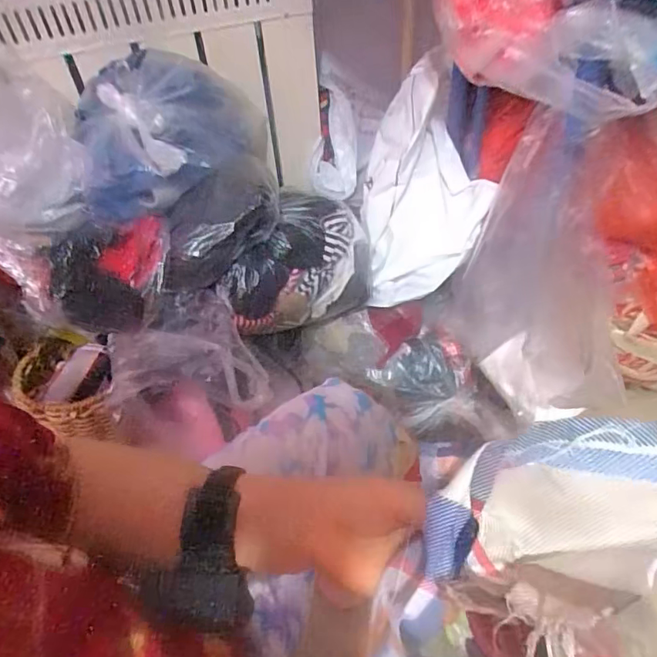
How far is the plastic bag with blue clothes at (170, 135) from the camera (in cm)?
65.0
